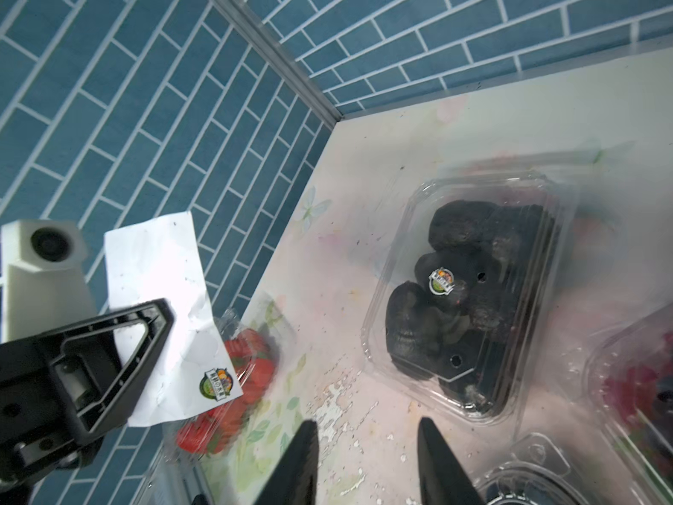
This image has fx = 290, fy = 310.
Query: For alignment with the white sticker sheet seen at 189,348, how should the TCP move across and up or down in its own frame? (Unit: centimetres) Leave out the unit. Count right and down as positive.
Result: (-9.4, 2.0)
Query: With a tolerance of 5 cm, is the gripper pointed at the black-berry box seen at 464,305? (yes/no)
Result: No
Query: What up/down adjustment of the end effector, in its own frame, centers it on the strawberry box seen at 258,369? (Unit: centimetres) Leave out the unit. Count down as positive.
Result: 25.4
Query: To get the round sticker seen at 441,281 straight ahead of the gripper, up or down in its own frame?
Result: down
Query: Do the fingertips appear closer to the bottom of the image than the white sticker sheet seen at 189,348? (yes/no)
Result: Yes
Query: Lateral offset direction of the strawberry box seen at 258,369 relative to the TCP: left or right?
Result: left
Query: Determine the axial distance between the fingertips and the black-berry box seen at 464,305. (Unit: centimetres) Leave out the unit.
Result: 13.2
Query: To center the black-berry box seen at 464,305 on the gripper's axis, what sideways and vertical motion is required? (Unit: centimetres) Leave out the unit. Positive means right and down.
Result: (8.3, 4.3)
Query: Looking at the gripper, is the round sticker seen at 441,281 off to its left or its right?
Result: right
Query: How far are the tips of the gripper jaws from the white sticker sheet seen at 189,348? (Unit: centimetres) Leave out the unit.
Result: 11.2
